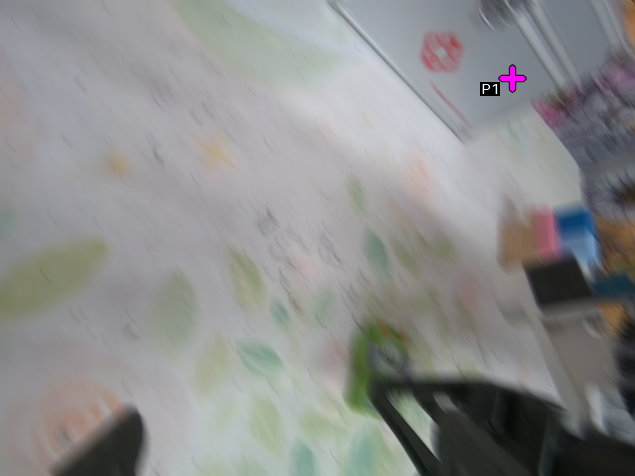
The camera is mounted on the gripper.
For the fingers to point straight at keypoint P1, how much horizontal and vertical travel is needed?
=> The offset is 9.6 inches to the right and 4.1 inches up.
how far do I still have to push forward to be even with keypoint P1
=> 12.1 inches or so.
